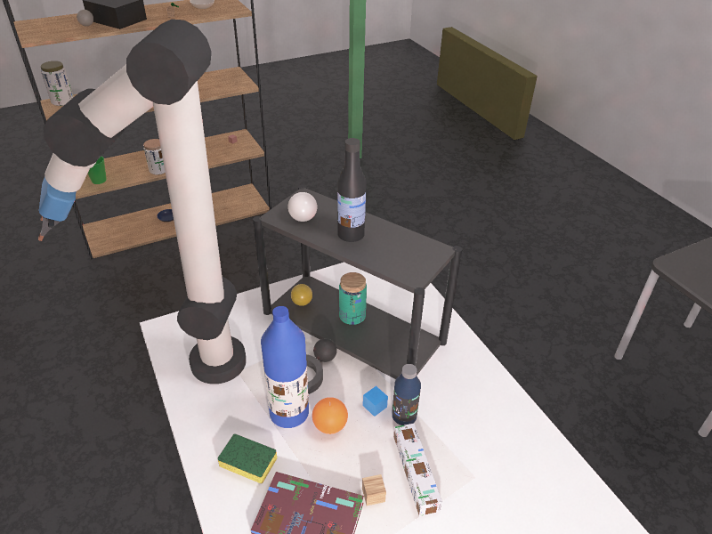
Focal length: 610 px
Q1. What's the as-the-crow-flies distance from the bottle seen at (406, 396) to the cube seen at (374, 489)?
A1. 0.20 m

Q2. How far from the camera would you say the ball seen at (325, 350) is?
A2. 1.43 m

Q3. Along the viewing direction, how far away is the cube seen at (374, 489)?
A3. 1.17 m

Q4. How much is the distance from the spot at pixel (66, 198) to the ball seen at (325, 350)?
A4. 0.64 m

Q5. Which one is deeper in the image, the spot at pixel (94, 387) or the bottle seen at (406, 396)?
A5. the spot at pixel (94, 387)

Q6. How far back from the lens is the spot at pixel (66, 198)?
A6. 1.15 m

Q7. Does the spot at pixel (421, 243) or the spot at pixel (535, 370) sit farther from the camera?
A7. the spot at pixel (535, 370)

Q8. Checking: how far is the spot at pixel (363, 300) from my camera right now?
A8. 1.50 m

